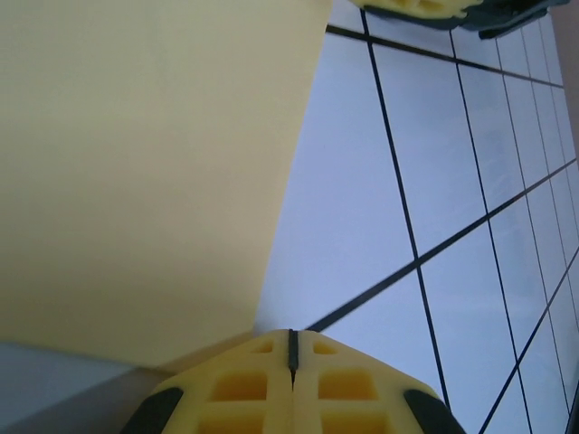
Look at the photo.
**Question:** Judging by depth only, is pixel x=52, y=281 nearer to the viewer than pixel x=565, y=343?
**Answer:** Yes.

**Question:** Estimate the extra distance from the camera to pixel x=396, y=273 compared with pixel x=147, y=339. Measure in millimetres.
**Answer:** Approximately 70 millimeters.

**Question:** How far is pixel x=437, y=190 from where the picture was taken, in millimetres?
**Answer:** Approximately 182 millimeters.

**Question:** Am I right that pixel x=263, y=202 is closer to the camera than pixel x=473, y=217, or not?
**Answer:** Yes.

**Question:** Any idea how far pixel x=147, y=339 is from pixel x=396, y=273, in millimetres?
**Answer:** Approximately 103 millimeters.

